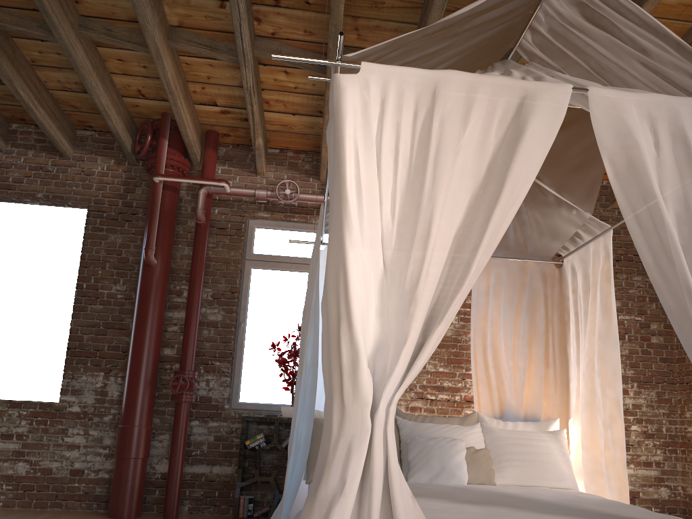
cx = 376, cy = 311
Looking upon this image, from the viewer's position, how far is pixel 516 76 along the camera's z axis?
95.5 inches

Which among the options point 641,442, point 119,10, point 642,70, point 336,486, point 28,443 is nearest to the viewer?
point 336,486

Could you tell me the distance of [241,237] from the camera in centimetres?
553

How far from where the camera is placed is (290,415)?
505 cm

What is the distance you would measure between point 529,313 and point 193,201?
322 centimetres

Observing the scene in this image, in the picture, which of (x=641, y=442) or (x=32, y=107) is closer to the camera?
(x=32, y=107)

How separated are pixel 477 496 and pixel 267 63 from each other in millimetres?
3400

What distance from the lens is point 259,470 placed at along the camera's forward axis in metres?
4.96

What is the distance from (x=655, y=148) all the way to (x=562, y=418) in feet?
8.32

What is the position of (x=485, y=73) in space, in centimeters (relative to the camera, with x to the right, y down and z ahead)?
(41, -89, 223)

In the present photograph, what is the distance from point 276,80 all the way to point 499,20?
8.40ft

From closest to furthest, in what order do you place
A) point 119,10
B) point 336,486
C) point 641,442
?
point 336,486, point 119,10, point 641,442

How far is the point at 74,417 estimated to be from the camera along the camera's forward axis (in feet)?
16.7

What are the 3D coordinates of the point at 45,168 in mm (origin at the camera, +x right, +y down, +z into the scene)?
(-3013, -1298, 5430)

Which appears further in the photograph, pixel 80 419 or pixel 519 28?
pixel 80 419

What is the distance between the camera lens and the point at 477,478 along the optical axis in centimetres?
367

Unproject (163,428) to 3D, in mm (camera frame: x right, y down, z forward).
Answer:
(-1832, 1018, 5152)

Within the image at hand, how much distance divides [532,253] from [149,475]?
3.64 m

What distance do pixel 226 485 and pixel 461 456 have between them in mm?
2399

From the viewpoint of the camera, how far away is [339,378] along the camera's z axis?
6.34 feet

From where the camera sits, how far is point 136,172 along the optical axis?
5.52 meters

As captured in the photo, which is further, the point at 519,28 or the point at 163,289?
the point at 163,289

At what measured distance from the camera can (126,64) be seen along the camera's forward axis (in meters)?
4.54
